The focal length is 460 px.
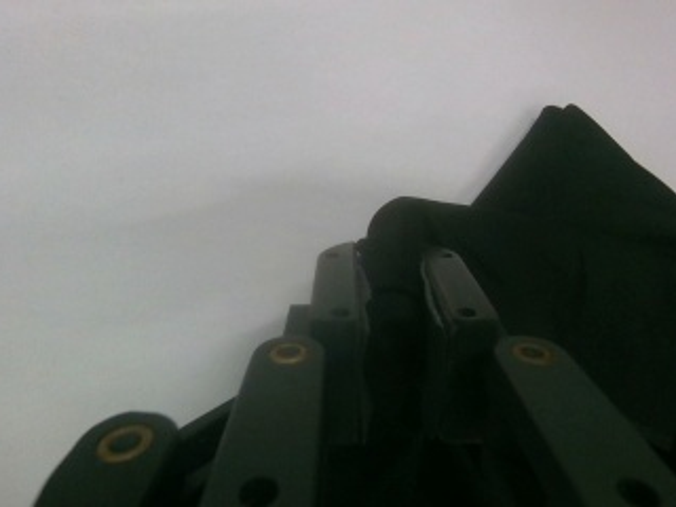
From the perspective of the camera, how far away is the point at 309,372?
67 millimetres

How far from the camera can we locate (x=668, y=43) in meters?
0.262

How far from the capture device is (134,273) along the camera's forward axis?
0.407 ft

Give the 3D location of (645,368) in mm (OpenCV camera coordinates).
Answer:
(120, 45, 177)

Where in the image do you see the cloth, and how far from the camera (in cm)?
(609,263), 18.5 cm

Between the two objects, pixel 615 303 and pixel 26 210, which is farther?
pixel 615 303

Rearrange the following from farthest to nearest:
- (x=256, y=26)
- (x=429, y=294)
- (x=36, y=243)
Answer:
(x=256, y=26) > (x=36, y=243) > (x=429, y=294)

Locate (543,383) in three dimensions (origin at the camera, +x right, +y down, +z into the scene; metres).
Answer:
(0.029, 0.018, 0.065)

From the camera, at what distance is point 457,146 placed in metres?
0.179

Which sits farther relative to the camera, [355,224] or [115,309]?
[355,224]

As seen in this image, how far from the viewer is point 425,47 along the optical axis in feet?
0.623

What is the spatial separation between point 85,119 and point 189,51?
0.041 m

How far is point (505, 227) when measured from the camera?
0.565 ft

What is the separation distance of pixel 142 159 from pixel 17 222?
0.036 meters

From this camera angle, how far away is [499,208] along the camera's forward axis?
17.6cm

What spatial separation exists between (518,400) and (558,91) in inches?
7.67

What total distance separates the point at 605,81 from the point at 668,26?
8.7 centimetres

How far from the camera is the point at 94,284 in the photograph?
0.393ft
